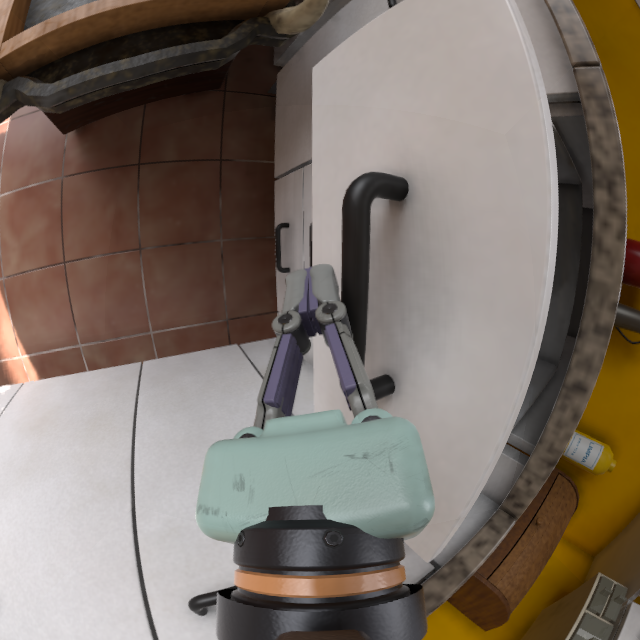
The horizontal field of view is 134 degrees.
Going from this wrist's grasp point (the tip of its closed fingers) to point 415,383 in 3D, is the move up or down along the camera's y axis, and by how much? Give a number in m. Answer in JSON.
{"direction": "down", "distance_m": 0.045}

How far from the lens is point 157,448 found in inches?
13.21

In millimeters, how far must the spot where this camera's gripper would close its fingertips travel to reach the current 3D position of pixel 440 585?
267

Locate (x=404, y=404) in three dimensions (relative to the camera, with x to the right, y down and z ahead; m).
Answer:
(0.048, 0.048, 0.147)

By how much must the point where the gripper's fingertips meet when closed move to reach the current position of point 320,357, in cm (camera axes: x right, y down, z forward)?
(0.4, 4.2, 9.8)

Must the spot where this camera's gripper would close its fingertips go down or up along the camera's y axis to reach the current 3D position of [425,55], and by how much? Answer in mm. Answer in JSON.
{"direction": "up", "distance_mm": 119}

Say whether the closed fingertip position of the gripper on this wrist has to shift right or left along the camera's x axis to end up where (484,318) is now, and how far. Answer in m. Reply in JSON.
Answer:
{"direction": "right", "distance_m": 0.070}

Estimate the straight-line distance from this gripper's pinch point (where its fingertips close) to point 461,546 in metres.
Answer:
0.31

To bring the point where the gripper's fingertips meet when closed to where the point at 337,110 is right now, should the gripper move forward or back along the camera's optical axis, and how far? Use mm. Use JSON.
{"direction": "forward", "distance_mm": 21}

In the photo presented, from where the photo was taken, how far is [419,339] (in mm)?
131

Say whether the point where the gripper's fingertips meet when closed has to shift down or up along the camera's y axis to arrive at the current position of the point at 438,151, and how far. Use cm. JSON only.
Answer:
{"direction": "up", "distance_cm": 6.4}

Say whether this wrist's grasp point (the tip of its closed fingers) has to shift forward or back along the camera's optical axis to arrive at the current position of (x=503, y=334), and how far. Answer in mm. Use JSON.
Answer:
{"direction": "back", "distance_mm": 38}

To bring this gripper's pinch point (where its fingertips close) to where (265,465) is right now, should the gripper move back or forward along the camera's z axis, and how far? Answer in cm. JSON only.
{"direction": "back", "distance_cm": 7.5}

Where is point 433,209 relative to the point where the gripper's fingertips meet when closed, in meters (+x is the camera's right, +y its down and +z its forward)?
(0.055, -0.039, -0.019)

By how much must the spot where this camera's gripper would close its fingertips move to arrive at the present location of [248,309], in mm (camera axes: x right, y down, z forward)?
(-239, -25, 777)

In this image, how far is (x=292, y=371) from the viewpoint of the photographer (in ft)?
0.31

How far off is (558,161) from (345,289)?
0.37m

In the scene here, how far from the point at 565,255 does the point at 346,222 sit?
462 mm

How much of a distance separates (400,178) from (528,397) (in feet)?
1.15

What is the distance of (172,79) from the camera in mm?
435
